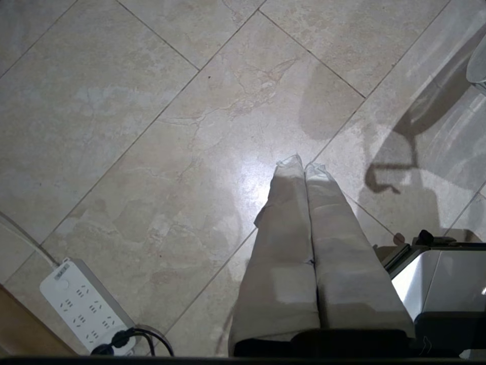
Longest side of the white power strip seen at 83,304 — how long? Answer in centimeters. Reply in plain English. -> The longest side of the white power strip seen at 83,304 is approximately 19.0 centimeters.
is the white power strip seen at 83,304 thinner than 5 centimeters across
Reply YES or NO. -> NO
